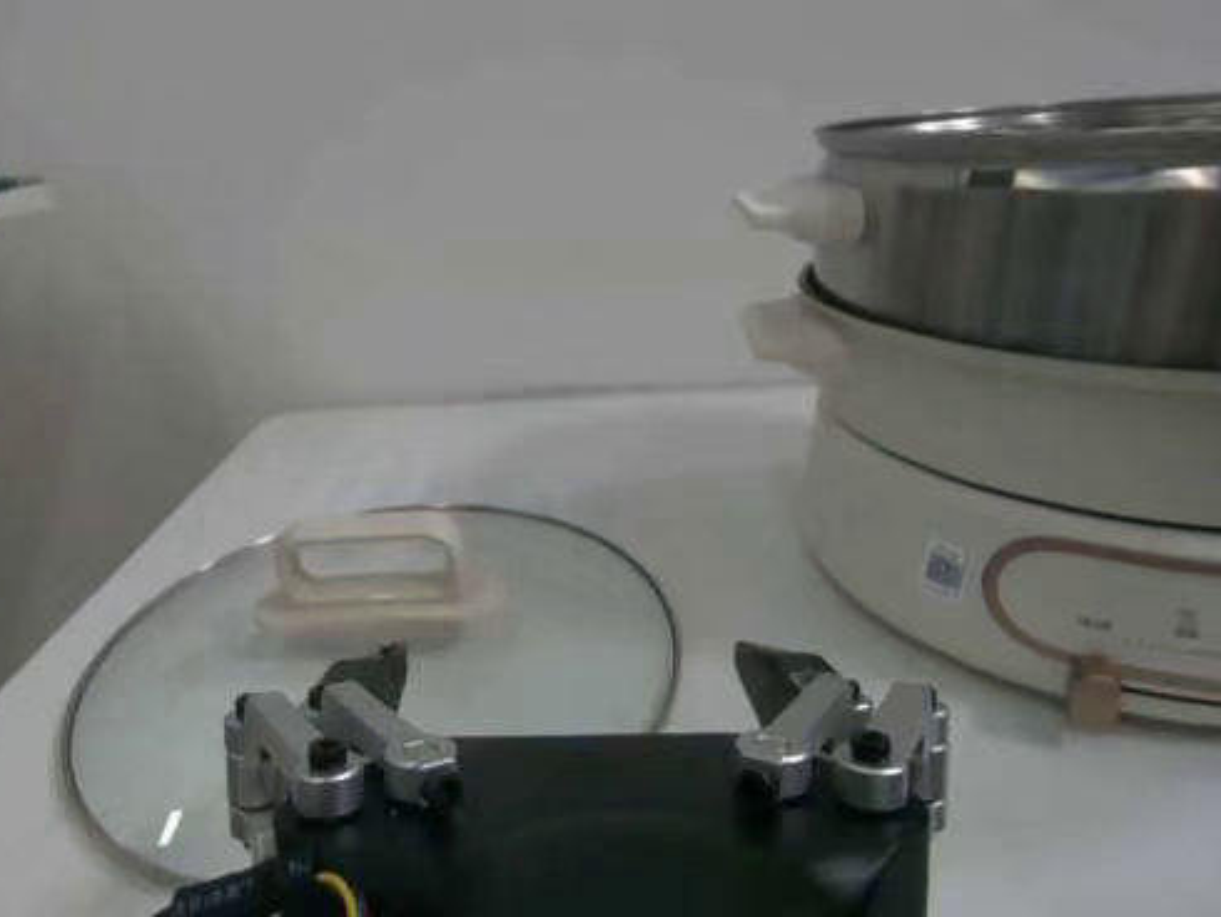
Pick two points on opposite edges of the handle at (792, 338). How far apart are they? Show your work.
Physical span ≈ 2.9 cm
Edge pixels: (773, 360), (817, 313)
Apparent span = sqrt((817 - 773)^2 + (360 - 313)^2) = 64 px
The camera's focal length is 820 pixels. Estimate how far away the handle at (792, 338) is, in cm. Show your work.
Depth = focal length * physical span / apparent span = 820 * 2.9 / 64 = 37.2 cm
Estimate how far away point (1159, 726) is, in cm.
31.5
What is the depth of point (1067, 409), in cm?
28.0
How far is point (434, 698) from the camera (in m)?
0.363
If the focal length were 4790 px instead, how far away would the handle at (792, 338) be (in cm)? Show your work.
Depth = focal length * physical span / apparent span = 4790 * 2.9 / 64 = 217.0 cm
